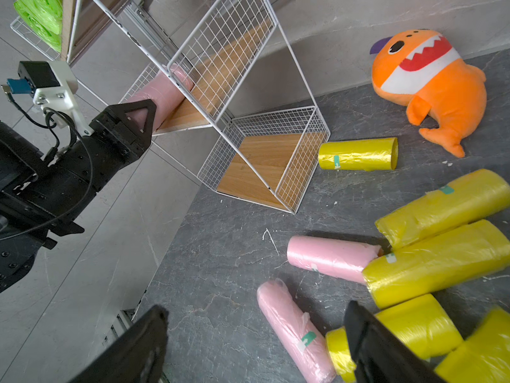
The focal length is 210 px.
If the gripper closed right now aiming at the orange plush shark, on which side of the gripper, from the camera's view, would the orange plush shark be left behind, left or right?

right

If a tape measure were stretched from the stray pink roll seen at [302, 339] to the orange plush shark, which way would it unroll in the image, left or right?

right

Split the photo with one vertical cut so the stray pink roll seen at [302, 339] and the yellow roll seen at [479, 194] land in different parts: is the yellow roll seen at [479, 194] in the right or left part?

right

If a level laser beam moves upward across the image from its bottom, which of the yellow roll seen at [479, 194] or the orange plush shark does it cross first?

the yellow roll

